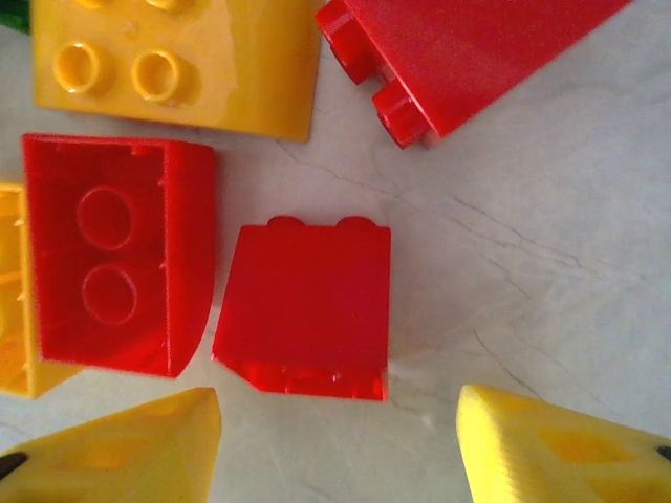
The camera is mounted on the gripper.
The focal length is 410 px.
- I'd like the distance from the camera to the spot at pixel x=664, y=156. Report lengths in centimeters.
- About 8.3 centimeters.
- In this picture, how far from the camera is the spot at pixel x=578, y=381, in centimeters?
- Approximately 9.4 centimeters.
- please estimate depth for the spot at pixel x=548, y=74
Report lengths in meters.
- Somewhere near 0.083 meters.
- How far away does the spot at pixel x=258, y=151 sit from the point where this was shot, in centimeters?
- Depth: 9.6 centimeters.
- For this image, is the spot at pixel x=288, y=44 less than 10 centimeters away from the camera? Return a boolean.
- True
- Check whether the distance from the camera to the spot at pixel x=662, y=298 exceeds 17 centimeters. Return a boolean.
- False
